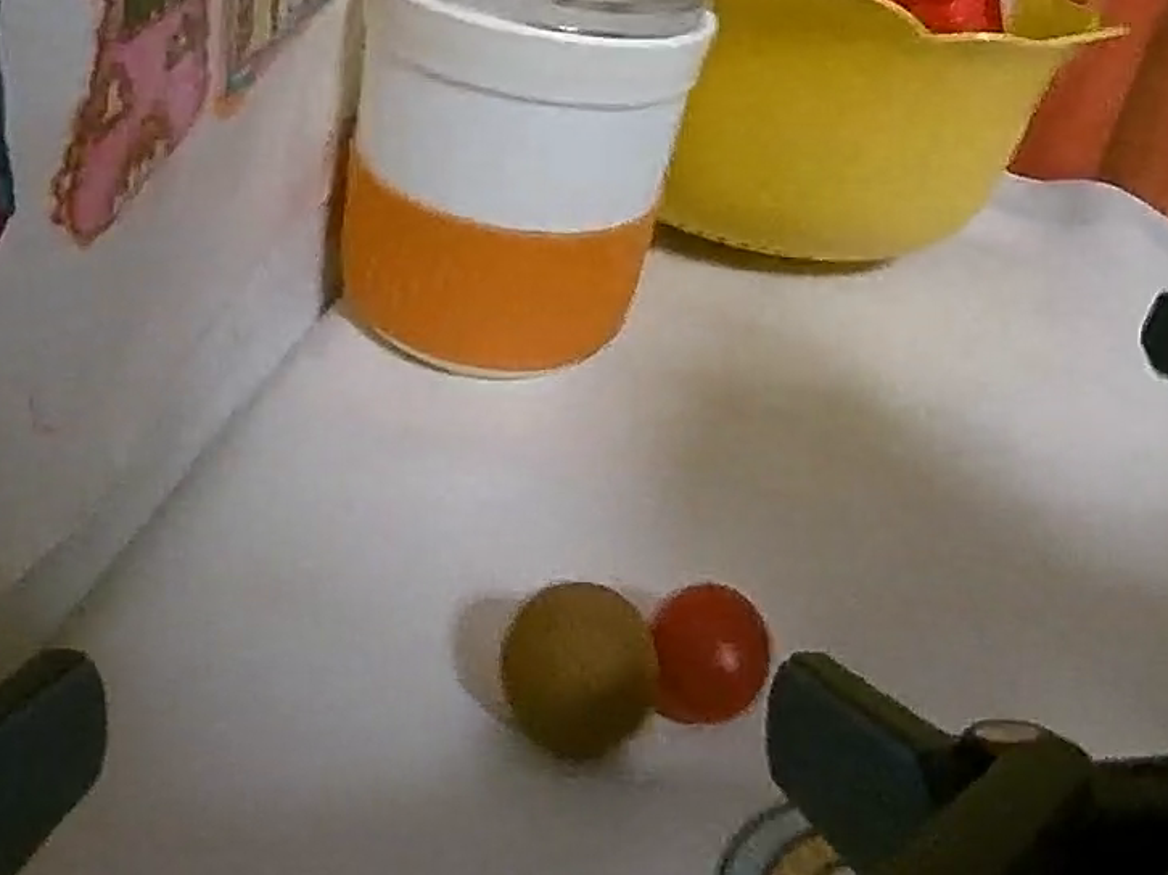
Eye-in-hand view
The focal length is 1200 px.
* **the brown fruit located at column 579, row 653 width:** 2.6 cm
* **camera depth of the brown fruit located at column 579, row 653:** 19.2 cm
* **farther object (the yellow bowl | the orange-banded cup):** The yellow bowl
